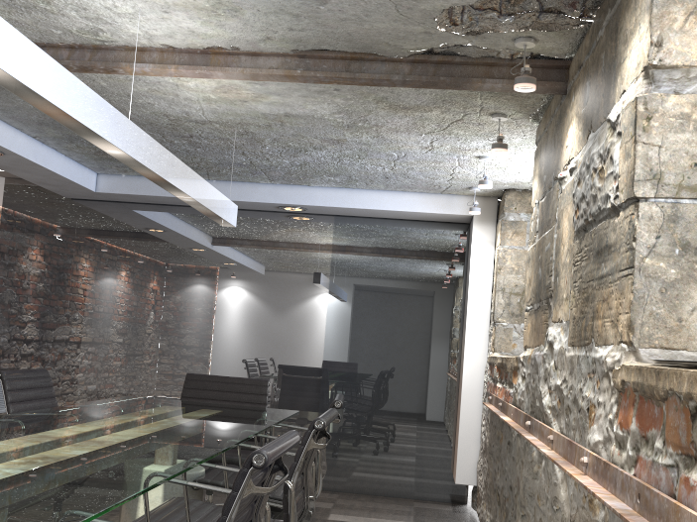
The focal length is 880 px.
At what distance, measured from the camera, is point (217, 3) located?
291cm

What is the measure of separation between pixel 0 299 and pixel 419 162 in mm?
3560

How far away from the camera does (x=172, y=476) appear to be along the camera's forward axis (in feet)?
6.99

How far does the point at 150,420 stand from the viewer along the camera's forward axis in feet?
11.1

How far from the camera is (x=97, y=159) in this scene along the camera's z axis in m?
5.79

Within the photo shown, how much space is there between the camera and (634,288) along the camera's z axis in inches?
78.5

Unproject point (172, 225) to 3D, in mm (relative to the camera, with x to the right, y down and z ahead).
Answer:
(-1338, -270, 6634)

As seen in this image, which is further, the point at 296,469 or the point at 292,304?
the point at 292,304

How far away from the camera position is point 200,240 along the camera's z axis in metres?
6.60

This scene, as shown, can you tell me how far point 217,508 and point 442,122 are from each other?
211cm

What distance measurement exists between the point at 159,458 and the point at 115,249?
448cm

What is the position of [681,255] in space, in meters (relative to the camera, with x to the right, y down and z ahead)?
(0.75, -0.01, 1.99)

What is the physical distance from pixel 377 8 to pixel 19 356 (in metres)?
4.83

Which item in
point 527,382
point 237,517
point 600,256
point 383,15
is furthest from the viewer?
point 527,382

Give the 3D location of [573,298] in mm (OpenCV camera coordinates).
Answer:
(696, 117, 2743)

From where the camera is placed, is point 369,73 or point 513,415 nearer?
point 369,73

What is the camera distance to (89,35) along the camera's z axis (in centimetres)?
332

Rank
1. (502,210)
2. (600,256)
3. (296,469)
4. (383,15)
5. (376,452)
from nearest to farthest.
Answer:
(600,256), (296,469), (383,15), (502,210), (376,452)

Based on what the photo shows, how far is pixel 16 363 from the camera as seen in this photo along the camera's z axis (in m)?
6.63

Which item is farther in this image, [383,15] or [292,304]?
[292,304]

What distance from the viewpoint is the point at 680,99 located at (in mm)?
2007

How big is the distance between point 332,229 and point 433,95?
284 centimetres

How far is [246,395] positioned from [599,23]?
2892mm
